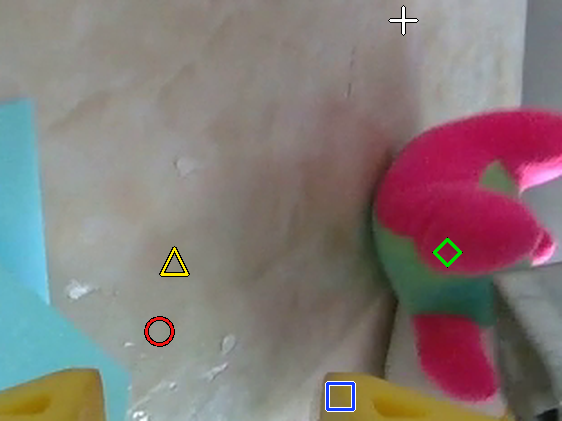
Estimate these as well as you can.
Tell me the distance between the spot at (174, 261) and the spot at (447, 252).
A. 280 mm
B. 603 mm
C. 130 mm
C.
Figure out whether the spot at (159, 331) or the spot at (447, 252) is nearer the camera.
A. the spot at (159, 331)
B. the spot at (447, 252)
A.
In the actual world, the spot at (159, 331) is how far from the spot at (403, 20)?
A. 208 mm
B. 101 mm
A.
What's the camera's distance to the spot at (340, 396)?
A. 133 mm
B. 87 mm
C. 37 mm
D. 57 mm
B.
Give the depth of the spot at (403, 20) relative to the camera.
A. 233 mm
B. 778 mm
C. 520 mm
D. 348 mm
D.
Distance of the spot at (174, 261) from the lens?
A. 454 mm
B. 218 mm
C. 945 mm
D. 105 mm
B.
